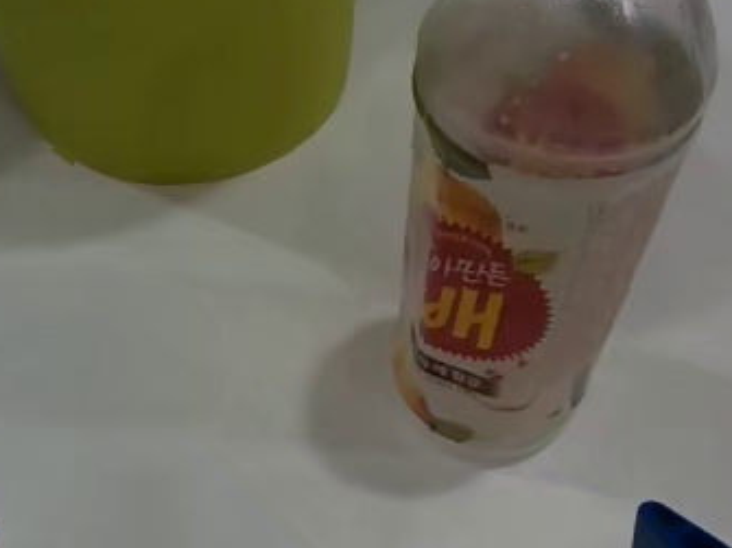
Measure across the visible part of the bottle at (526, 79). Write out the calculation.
Real size ≈ 6.5 cm
Edge pixels: (417, 32), (690, 151)
Size in pixels = sqrt((690 - 417)^2 + (151 - 32)^2) = 298 px
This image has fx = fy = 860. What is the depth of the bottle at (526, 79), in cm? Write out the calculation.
Distance = focal length * real size / size in pixels = 860 * 6.5 / 298 = 18.8 cm
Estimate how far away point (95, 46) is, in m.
0.315
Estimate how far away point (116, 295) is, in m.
0.342
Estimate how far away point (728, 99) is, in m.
0.389
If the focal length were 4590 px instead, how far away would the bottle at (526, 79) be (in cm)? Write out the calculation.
Distance = focal length * real size / size in pixels = 4590 * 6.5 / 298 = 100.1 cm
